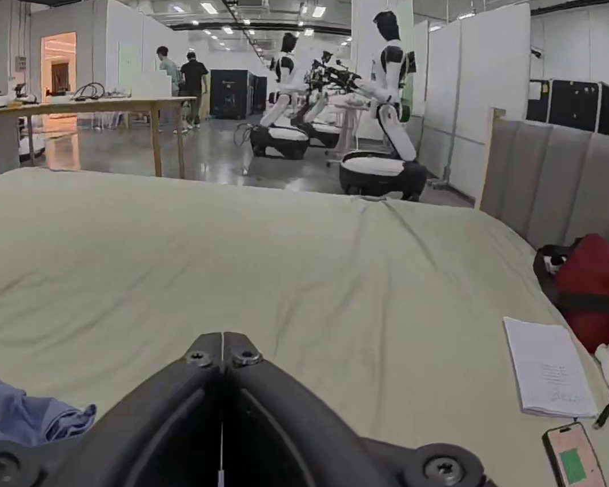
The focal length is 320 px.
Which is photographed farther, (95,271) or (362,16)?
(362,16)

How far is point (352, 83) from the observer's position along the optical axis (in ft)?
7.378

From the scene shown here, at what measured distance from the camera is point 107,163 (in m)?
3.242

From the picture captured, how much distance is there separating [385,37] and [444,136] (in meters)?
1.463

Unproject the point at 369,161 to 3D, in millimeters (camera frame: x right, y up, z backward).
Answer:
(543, 636, -2553)

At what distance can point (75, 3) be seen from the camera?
4.455m

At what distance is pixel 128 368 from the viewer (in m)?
0.341

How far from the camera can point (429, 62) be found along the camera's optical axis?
344.3 centimetres

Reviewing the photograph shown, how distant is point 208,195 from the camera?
100.1 centimetres

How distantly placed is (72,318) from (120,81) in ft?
24.694

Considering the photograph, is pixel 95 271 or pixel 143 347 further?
pixel 95 271

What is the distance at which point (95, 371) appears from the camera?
321 millimetres

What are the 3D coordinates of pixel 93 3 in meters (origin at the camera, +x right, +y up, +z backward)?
(-4.243, 5.134, -4.544)

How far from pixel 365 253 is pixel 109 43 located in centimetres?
737.6

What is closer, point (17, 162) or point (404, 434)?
point (404, 434)

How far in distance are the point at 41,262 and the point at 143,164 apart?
3274mm

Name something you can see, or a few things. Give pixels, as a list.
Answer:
- grey headboard (601, 186)
- phone (576, 478)
- paper sheet (547, 365)
- red bag (594, 288)
- shirt (24, 420)

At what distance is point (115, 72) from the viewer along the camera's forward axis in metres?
5.548
